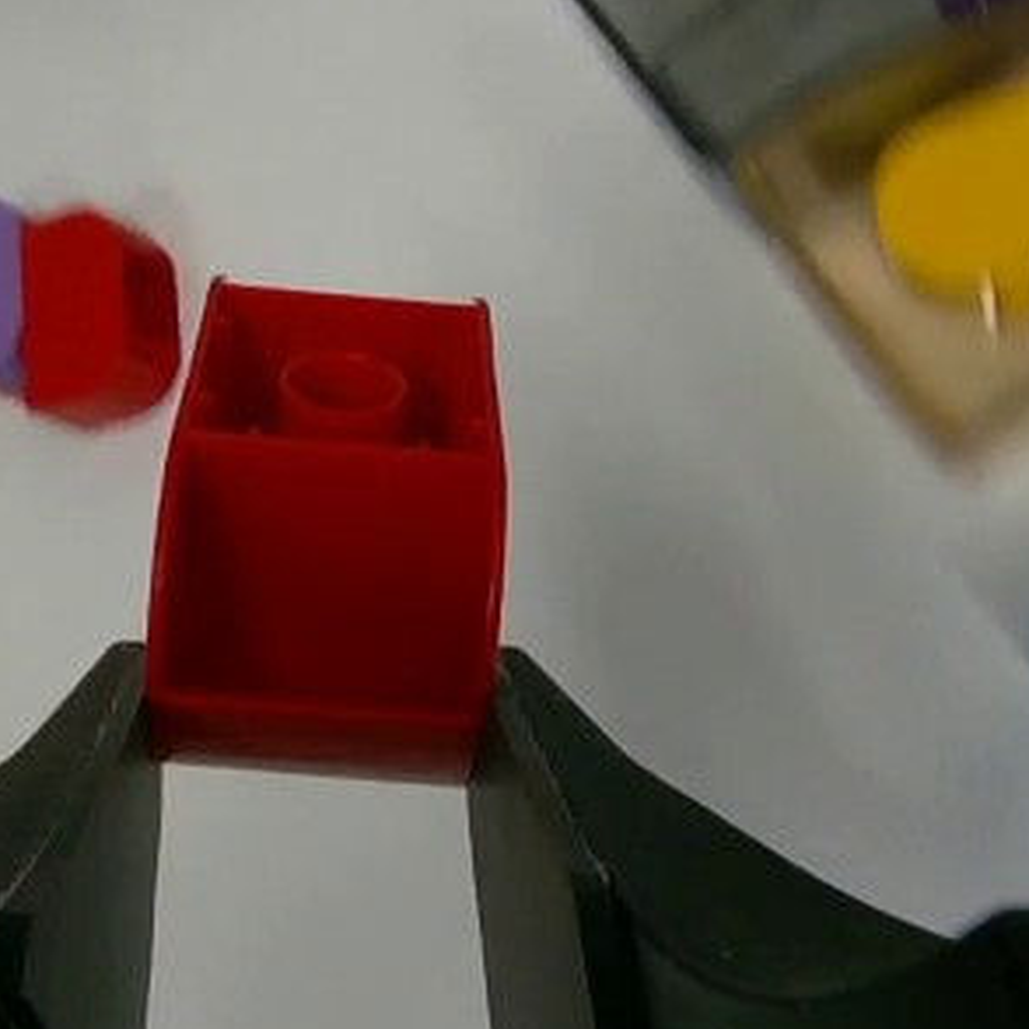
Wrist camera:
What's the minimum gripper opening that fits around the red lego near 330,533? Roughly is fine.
3 centimetres, roughly.

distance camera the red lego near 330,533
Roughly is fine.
13 centimetres or so.

